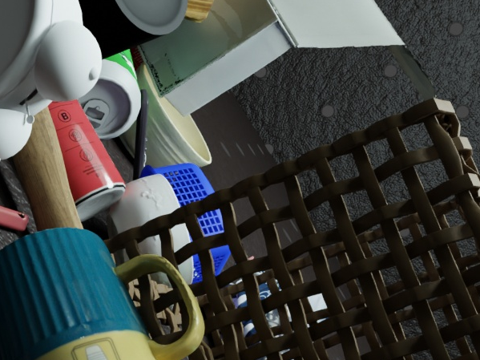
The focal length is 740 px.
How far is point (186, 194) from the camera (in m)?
0.687
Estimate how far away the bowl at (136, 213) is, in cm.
63.7
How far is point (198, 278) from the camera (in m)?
0.769
